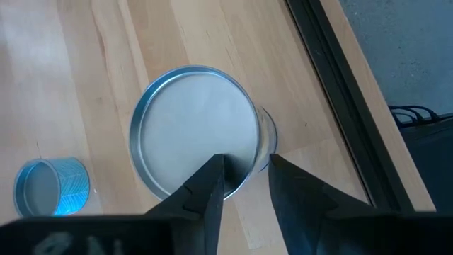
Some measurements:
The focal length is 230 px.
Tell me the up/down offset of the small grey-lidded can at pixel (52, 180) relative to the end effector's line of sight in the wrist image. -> 0.073 metres down
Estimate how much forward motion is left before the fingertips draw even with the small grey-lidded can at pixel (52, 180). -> around 0.095 metres
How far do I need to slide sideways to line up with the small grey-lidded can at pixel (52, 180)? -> 0.182 metres left
